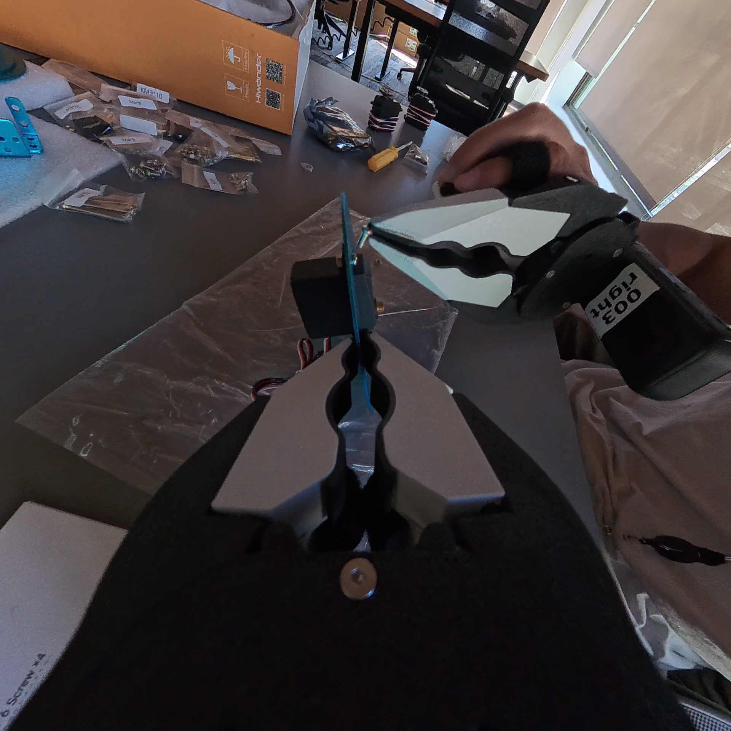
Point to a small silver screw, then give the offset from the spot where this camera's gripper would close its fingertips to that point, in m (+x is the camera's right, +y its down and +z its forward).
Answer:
(363,237), offset (-0.001, -0.049, -0.001)

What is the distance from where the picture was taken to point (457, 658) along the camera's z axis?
0.137 ft

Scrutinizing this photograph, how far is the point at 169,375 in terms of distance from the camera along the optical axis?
0.587ft

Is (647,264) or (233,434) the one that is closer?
(233,434)

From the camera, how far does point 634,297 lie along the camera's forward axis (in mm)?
176

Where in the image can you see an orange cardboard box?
[178,51]

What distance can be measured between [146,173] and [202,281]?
0.424 feet

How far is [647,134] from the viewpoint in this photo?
7.357 feet

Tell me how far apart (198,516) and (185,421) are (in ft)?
0.406

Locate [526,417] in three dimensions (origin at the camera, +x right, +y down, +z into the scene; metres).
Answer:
(0.131, 0.042, 0.250)

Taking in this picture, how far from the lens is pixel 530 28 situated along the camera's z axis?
1503mm

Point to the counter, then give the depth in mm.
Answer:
[494,356], 279 mm

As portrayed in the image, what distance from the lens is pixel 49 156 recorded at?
237mm

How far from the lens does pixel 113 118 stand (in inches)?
10.85

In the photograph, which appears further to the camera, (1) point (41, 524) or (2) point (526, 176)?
(2) point (526, 176)

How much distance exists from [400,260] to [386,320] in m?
0.103

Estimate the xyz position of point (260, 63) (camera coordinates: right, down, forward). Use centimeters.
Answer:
(-11.0, -31.7, 32.2)

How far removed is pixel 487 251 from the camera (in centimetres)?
18.5

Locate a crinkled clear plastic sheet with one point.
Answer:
[158,356]

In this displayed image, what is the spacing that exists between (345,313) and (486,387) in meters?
0.160

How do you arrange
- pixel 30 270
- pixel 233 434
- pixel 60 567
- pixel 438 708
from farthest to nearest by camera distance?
pixel 30 270 → pixel 60 567 → pixel 233 434 → pixel 438 708

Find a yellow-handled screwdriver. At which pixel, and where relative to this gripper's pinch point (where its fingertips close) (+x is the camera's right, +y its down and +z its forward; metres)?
(385,157), offset (0.027, -0.260, 0.252)
